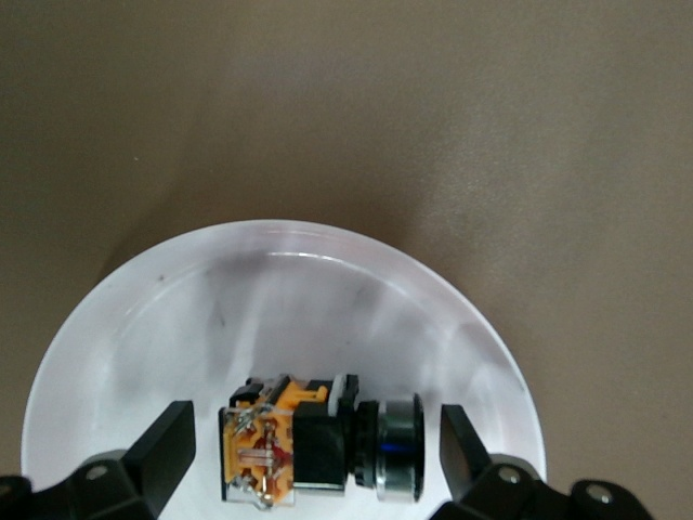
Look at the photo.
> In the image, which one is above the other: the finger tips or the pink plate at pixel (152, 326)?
the pink plate at pixel (152, 326)
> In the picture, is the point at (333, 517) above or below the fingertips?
below
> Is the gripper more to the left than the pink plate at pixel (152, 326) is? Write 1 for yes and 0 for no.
0
